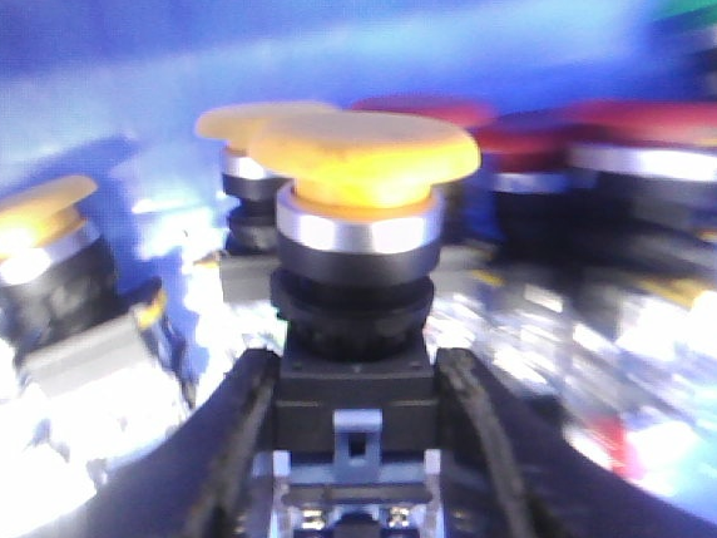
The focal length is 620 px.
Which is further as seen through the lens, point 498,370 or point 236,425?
point 498,370

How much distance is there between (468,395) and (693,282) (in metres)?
0.079

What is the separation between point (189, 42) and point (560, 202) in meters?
0.108

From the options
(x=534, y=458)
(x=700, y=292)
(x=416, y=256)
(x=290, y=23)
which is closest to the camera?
(x=534, y=458)

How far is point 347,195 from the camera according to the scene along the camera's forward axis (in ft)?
0.341

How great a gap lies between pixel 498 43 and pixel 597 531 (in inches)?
5.99

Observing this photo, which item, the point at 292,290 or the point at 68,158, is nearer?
the point at 292,290

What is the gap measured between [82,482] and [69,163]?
0.295 ft

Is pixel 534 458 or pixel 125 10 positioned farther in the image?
pixel 125 10

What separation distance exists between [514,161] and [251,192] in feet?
0.226

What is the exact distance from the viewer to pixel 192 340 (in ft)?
0.624

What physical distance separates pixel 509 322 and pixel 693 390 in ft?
0.159

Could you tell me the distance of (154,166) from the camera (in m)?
0.179

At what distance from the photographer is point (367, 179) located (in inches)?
3.83

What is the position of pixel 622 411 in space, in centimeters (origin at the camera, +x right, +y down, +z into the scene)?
(7.0, 3.8, 16.7)

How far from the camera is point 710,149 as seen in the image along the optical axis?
0.442 ft

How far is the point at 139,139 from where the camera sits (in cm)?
17.6

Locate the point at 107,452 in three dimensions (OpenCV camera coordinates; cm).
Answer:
(-7.0, 5.1, 17.4)

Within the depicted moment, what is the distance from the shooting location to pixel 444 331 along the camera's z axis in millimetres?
179

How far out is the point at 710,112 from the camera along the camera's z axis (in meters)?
0.134

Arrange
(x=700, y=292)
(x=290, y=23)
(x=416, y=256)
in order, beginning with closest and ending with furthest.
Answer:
(x=416, y=256)
(x=700, y=292)
(x=290, y=23)

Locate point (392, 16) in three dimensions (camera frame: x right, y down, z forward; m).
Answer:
(0.010, -0.071, 0.174)

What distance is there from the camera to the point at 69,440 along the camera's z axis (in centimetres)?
17.1
